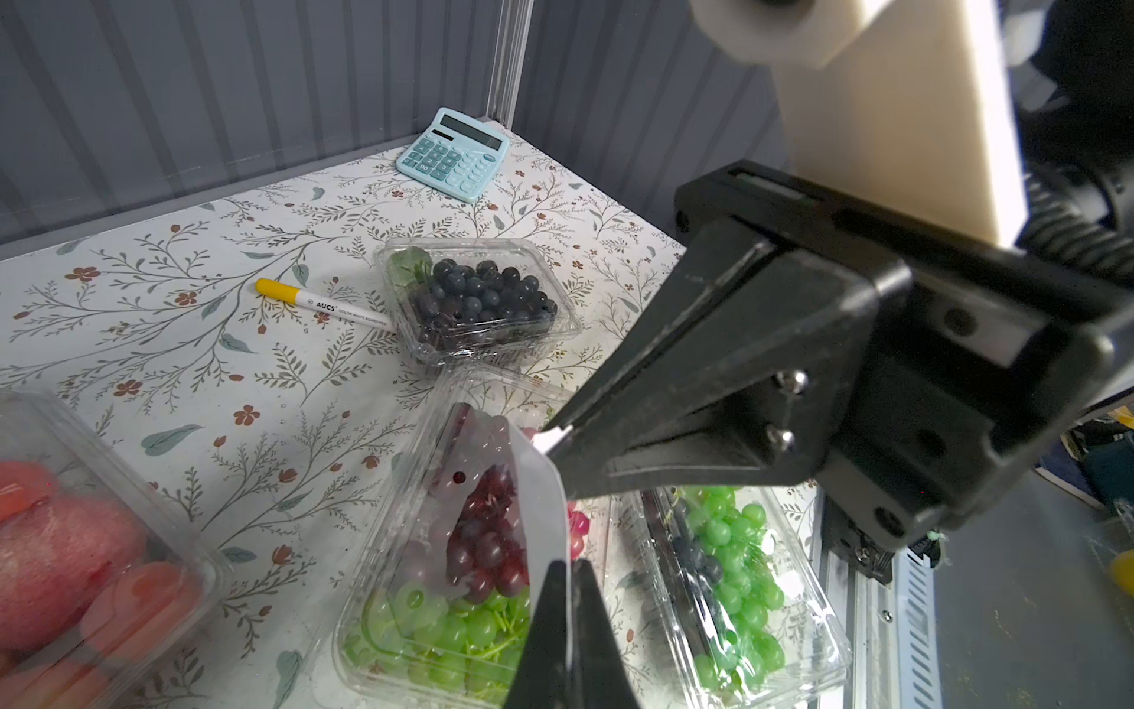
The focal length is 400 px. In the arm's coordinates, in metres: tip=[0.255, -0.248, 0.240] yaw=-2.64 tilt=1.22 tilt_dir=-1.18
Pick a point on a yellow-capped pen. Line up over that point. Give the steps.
Yellow-capped pen: pixel (273, 289)
Where the gripper would land: (476, 672)
Error right in the picture ≈ -0.226 m
Error up in the picture ≈ 0.269 m
Picture right, in the arm's axes = (cos(yaw), sin(yaw)) = (cos(-2.64), sin(-2.64)) = (-0.877, -0.481)
Picture up, in the arm's axes = (-sin(yaw), cos(yaw)) = (0.481, -0.877)
Move = error right × picture right + error up × picture up = -0.226 × (-0.877, -0.481) + 0.269 × (0.481, -0.877) = (0.328, -0.127) m
New position = tip + move = (0.255, -0.248) + (0.328, -0.127) = (0.583, -0.375) m
Distance to move = √(0.328² + (-0.127)²) = 0.352 m
Lined up before the move (within 0.02 m)? 0.352 ≥ 0.02, so no
